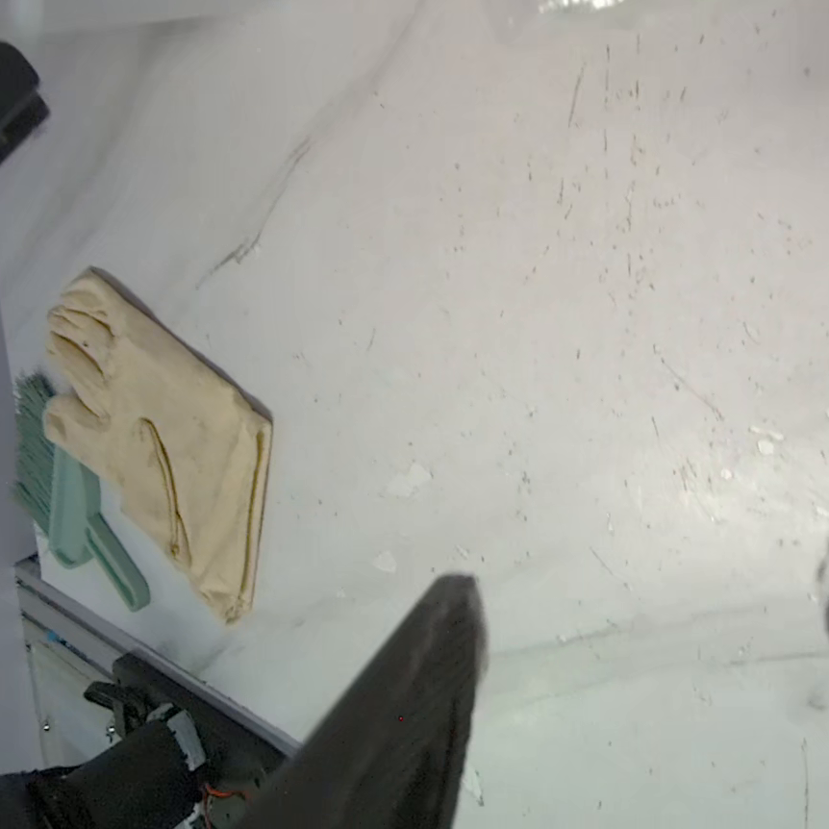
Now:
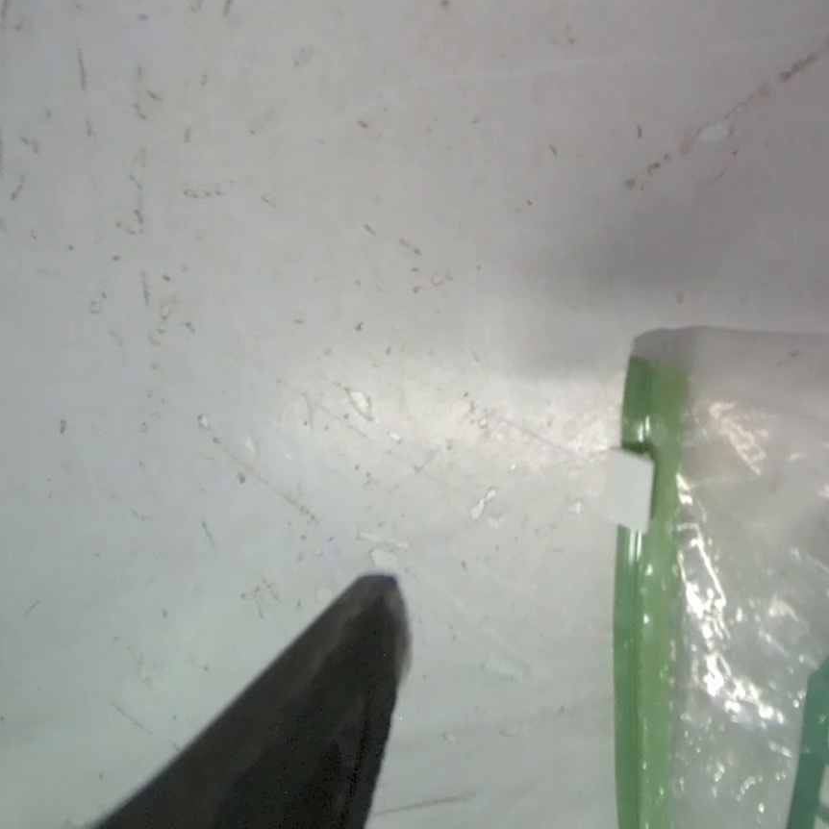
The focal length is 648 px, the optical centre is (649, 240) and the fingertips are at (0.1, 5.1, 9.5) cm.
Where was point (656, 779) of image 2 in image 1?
out of view
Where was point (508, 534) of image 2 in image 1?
out of view
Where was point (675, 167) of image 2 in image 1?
out of view
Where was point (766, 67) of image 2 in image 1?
out of view
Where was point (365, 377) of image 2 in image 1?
[756, 314]
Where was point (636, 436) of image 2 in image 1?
out of view
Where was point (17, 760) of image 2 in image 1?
[533, 585]
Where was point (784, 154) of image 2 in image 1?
out of view
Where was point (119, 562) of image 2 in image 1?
[602, 445]
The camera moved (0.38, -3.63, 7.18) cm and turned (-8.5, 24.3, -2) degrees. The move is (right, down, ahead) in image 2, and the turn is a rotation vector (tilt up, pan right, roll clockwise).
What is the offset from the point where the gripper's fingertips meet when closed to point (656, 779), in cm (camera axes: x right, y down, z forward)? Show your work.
Match in image 1: out of view, so can't triangulate
Estimated depth ≈ 15.1 cm
Right of the camera ≈ 0.2 cm
Down from the camera ≈ 11.7 cm
Offset = (right, down, depth) − fingertips = (0.2, 11.7, 15.1) − (0.1, 5.1, 9.5) = (0.1, 6.6, 5.6) cm
Between the fingers? no
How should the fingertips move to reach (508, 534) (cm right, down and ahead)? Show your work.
Match in image 1: out of view, so can't triangulate
Estimated depth ≈ 14.2 cm
Right of the camera ≈ -3.1 cm
Down from the camera ≈ 6.0 cm
Offset = (right, down, depth) − fingertips = (-3.1, 6.0, 14.2) − (0.1, 5.1, 9.5) = (-3.2, 0.9, 4.7) cm
Between the fingers? no
